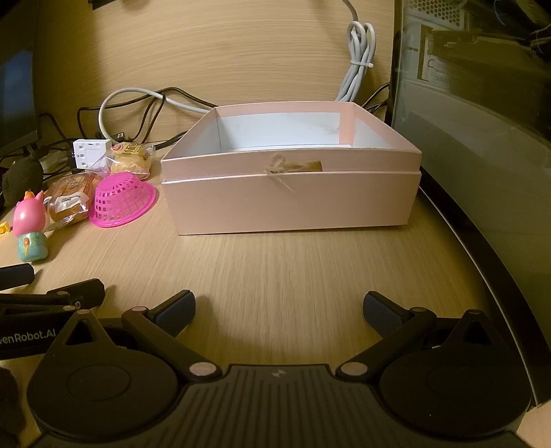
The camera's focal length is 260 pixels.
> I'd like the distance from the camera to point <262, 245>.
That's 179 millimetres.
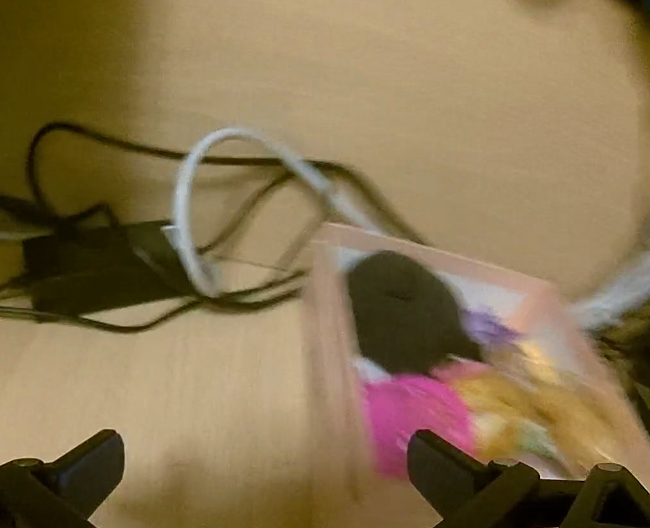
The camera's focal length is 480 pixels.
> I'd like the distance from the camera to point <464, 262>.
That's 340 millimetres.
